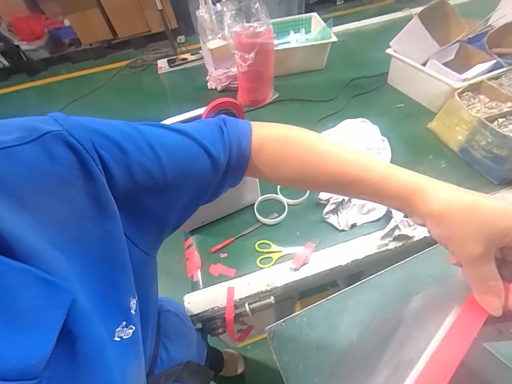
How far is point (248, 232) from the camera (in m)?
0.60
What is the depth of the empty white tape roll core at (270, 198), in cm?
63.7
